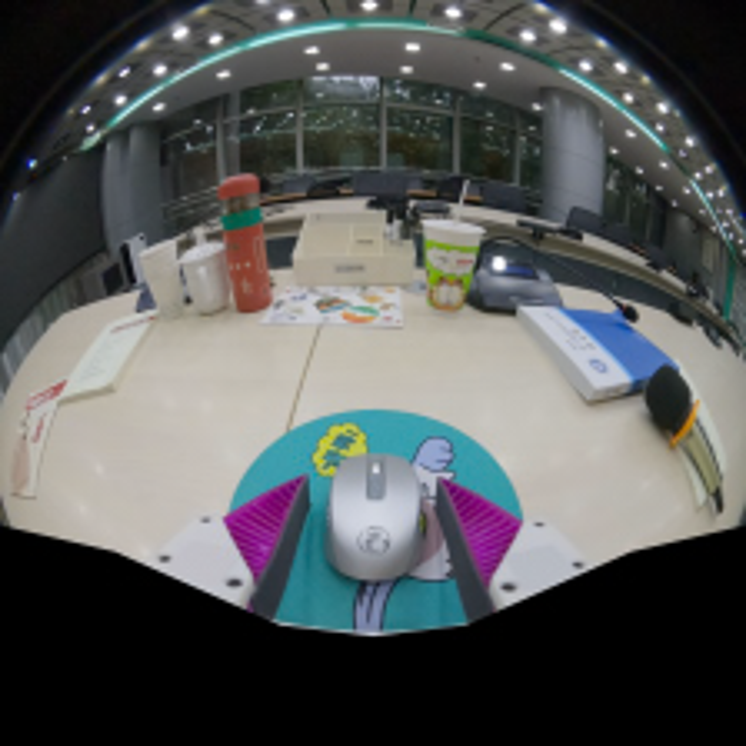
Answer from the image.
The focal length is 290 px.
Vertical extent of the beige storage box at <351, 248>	0.109 metres
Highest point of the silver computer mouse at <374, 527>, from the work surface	0.039 metres
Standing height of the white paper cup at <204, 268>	0.110 metres
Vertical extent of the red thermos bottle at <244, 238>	0.206 metres
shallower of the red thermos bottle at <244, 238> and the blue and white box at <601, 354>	the blue and white box
